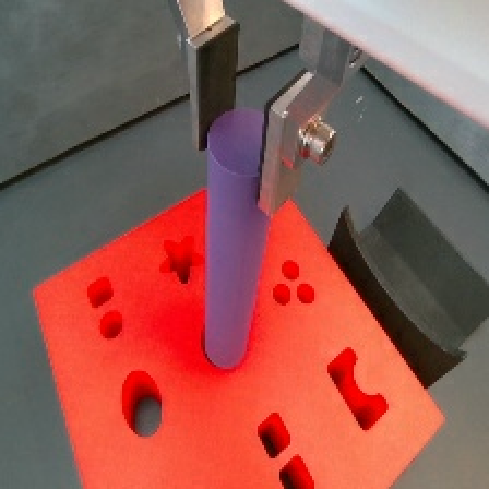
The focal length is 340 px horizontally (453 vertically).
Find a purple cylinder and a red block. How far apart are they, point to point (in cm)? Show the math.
Purple cylinder: at (236, 225), depth ≈ 15.7 cm
Red block: at (321, 409), depth ≈ 24.1 cm
Difference across the image ≈ 11.6 cm
Depth difference = 24.1 − 15.7 = 8.4 cm
Total distance = √(difference across the image² + depth difference²) = √(11.6² + 8.4²) = 14.3 cm
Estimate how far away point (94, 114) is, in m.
0.412
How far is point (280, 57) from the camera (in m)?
0.512
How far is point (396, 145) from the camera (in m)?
0.435
